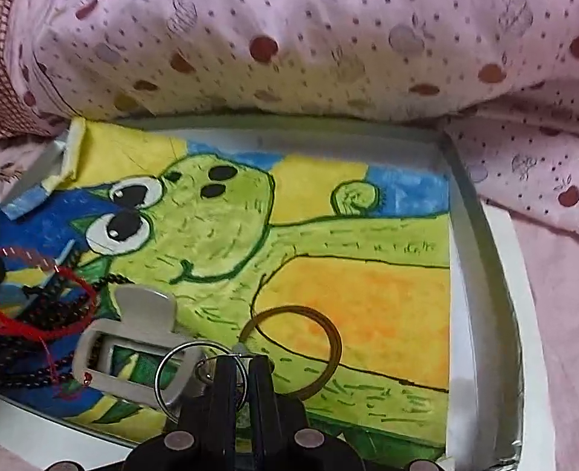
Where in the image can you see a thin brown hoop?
(295,344)

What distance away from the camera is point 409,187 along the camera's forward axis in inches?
10.61

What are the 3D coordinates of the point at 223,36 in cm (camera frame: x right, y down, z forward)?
(-3.6, -12.2, 20.1)

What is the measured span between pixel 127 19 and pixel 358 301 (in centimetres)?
23.3

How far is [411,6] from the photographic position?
16.3cm

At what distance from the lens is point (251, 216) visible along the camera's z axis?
255mm

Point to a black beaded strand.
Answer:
[2, 348]

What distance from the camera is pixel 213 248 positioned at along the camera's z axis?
9.28 inches

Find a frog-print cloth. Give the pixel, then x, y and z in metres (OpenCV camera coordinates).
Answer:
(246,239), at (-0.028, 0.002, 0.242)

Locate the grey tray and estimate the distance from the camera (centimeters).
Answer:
[491,275], 18.7 centimeters

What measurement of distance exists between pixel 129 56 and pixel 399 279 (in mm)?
233

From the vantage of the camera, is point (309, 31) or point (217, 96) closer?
point (309, 31)

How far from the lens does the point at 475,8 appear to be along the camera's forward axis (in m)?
0.153

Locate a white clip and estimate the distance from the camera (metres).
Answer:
(126, 335), 0.155 metres

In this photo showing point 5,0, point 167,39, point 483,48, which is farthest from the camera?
point 5,0

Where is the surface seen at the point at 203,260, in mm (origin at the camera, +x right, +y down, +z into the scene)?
(-54, 16, 229)

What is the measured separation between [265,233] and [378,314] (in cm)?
9.1

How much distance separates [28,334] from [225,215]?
152 millimetres

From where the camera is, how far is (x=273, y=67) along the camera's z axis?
0.211 meters

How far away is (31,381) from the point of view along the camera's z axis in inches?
6.08

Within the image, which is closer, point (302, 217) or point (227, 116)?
point (302, 217)

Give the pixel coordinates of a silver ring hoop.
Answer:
(180, 372)

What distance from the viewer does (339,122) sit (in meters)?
0.285
